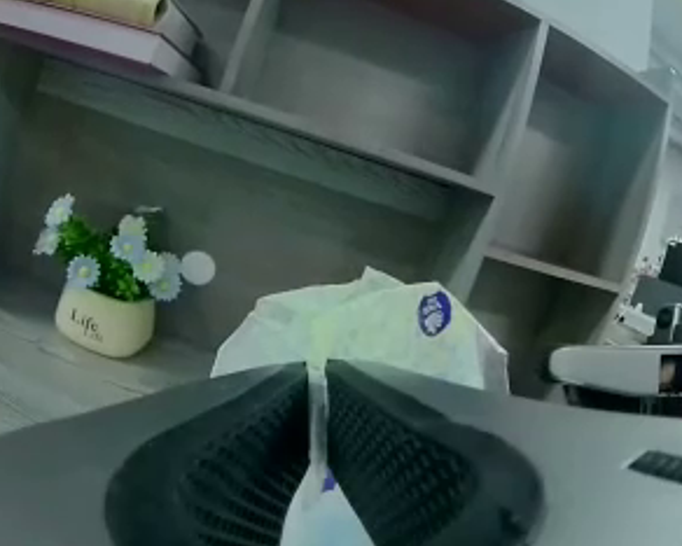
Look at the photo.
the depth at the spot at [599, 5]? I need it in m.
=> 0.433 metres.
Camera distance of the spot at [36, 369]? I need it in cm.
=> Maybe 31.1 centimetres.
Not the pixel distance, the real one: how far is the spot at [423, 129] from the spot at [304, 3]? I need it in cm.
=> It's about 24.2 centimetres.
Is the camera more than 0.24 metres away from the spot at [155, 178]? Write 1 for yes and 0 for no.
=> 1
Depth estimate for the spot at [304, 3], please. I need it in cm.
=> Around 37.5 centimetres.
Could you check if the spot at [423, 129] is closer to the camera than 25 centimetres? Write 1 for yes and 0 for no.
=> 0
